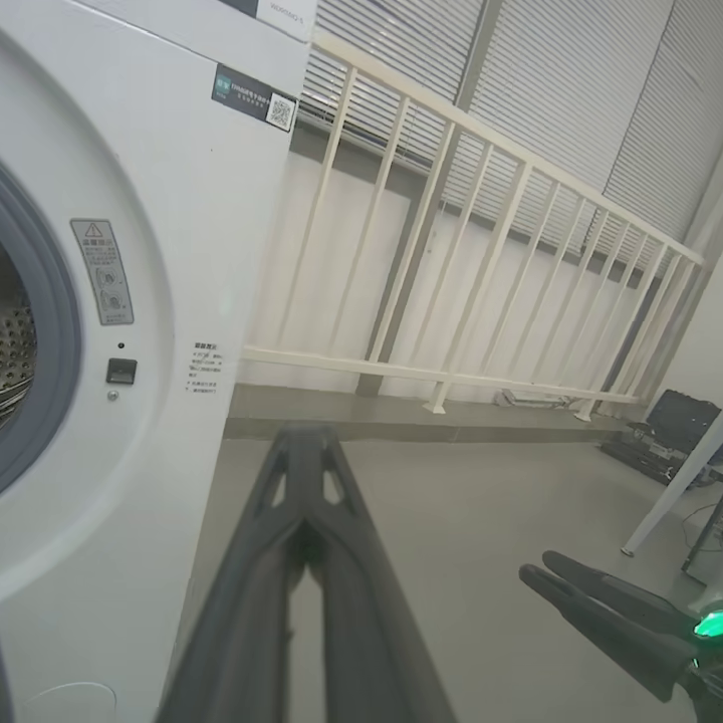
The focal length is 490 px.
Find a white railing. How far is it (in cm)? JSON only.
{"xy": [557, 368], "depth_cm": 220.5}
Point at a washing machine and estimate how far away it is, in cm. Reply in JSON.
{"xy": [26, 147], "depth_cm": 31.9}
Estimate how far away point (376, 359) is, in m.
1.764
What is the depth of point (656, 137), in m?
2.066
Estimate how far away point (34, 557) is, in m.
0.431
